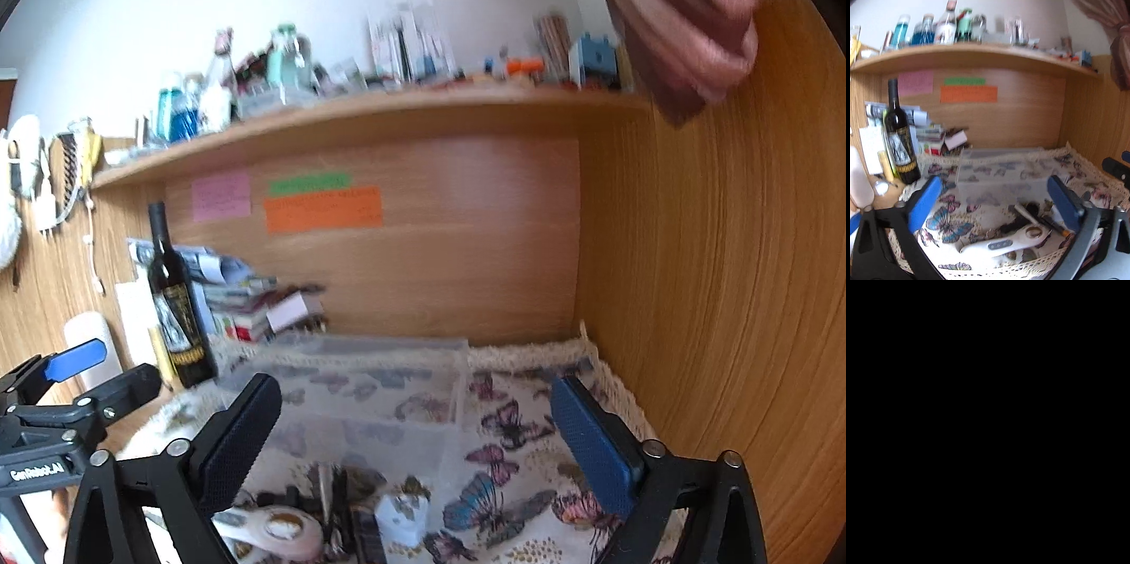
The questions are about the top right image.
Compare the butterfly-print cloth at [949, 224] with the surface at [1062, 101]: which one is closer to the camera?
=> butterfly-print cloth at [949, 224]
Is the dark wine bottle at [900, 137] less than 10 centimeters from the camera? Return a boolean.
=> false
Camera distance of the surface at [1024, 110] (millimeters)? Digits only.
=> 502
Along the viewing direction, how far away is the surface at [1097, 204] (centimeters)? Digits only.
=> 21.2
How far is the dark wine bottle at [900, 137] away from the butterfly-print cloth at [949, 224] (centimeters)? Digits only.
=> 22.3
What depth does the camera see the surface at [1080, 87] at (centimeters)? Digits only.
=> 39.8
